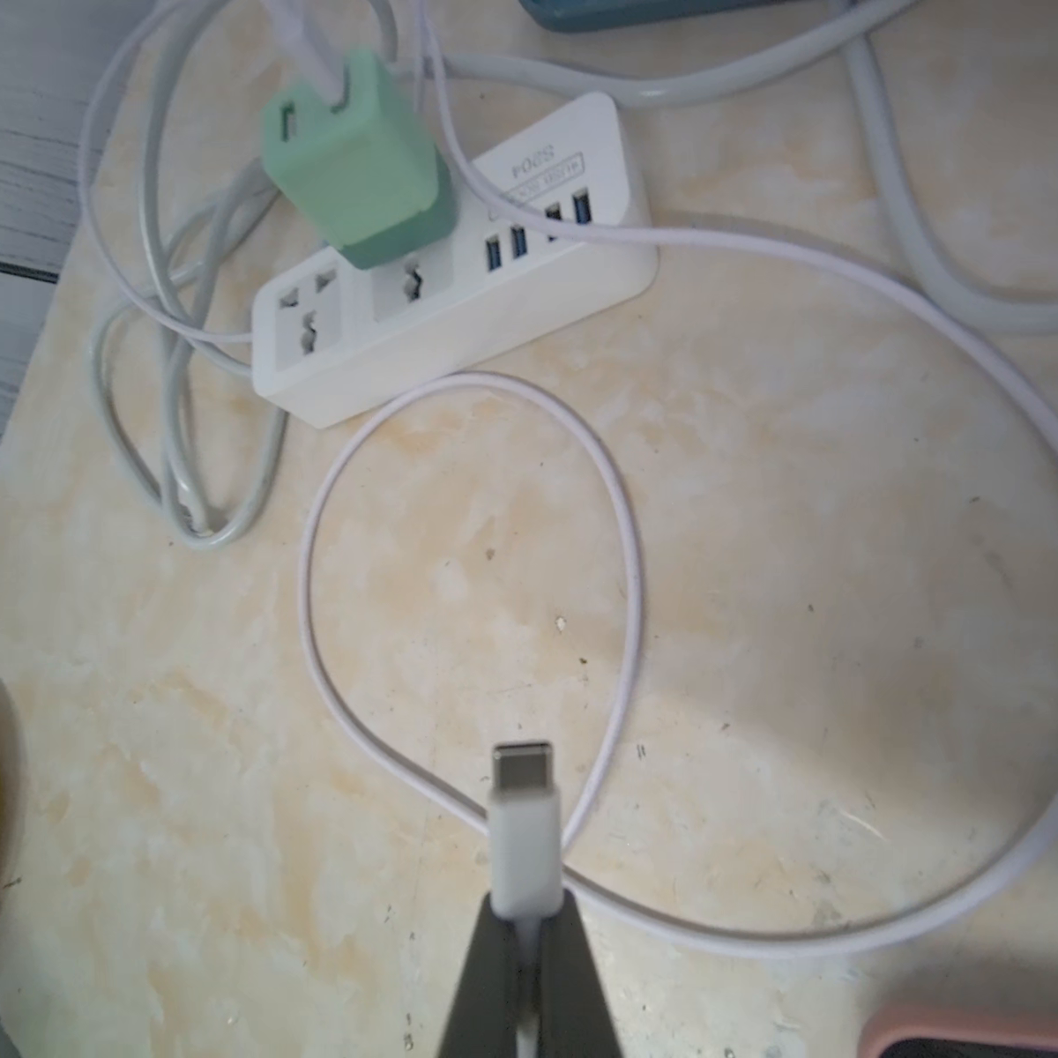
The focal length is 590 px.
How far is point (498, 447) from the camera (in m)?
0.215
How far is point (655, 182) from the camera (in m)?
0.198
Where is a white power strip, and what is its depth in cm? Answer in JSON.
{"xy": [454, 304], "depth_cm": 19.3}
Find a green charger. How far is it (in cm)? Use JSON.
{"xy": [353, 167], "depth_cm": 16.9}
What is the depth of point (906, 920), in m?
0.143
